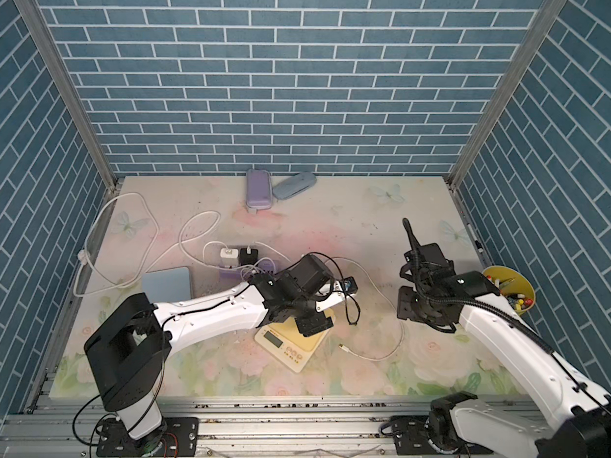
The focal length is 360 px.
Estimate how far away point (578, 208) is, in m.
0.780
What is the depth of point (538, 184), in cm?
89.4
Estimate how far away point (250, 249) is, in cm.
94.1
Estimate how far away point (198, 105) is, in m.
1.048
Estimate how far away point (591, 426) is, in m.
0.394
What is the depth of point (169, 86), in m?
1.009
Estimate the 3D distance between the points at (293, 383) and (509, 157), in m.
0.839
